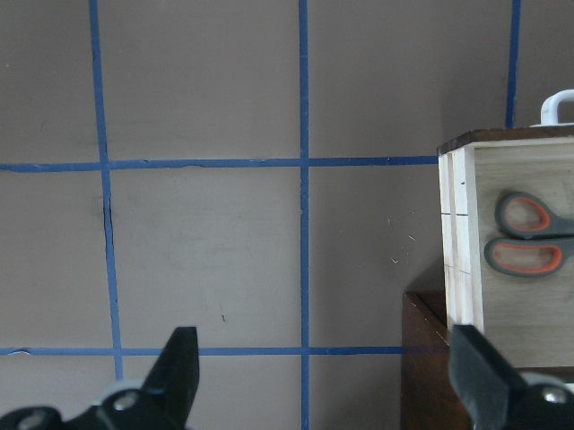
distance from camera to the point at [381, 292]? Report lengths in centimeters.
Around 51.1 cm.
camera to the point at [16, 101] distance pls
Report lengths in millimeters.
Around 504 mm.
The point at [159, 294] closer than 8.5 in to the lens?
No.
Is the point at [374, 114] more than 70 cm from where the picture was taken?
No.
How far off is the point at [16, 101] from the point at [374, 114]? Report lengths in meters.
Around 0.435 m.
